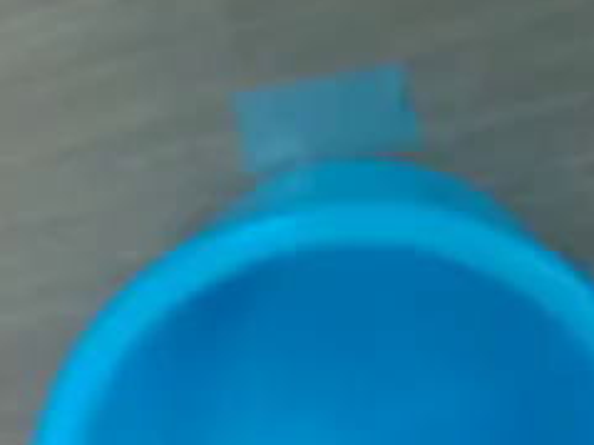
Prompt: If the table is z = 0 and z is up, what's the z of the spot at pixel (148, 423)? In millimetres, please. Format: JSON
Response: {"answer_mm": 31}

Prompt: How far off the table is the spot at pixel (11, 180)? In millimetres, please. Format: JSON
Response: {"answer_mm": 0}

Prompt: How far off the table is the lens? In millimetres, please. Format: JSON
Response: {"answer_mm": 283}

